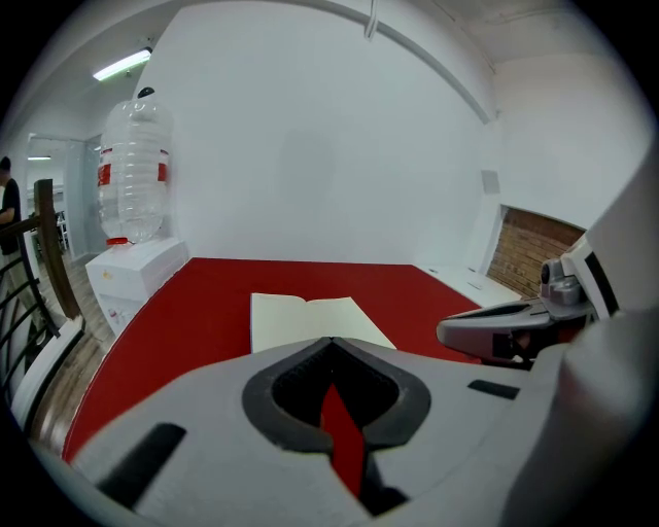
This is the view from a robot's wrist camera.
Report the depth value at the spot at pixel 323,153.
55.8 cm

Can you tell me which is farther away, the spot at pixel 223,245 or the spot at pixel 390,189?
the spot at pixel 390,189

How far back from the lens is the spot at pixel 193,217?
48.6 cm

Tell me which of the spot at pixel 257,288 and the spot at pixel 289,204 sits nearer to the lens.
the spot at pixel 257,288

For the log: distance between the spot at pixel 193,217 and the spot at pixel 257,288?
41.2 cm

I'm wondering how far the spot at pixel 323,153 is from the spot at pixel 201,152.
48.0 cm

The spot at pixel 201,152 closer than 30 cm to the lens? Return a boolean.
false

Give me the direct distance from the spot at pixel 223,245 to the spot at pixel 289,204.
32.3 cm

